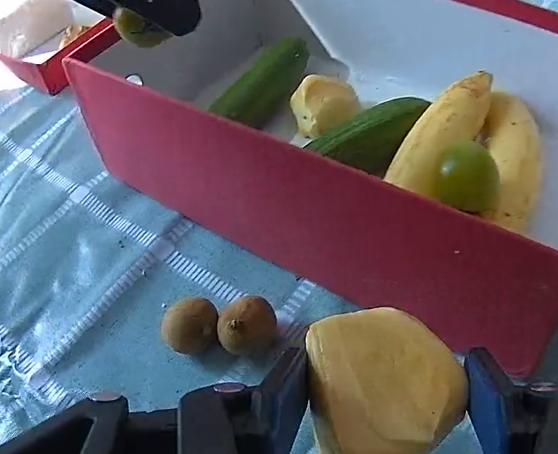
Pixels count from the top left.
### Distance of the tabletop at (x=13, y=236) from the lens? Write numbers in words.
Thirty-seven centimetres

### Which is more close to camera, the point at (x=267, y=341) or the point at (x=153, y=177)?
The point at (x=267, y=341)

### Give an estimate of the distance between the tabletop at (x=13, y=236) and the point at (x=371, y=65). Write numbers in words.
Twenty-nine centimetres

### The point at (x=474, y=149) or the point at (x=24, y=47): which one is farther away from the camera?
The point at (x=24, y=47)

### Looking at this photo, is the point at (x=253, y=381) farther from the camera than the point at (x=343, y=61)? Answer yes or no.
No

### Depth estimate for the point at (x=371, y=65), please. Write numbers in words.
Forty-one centimetres

### Give an estimate of the distance between the point at (x=253, y=381) and the point at (x=343, y=61). Write numbers in words.
Twenty-six centimetres

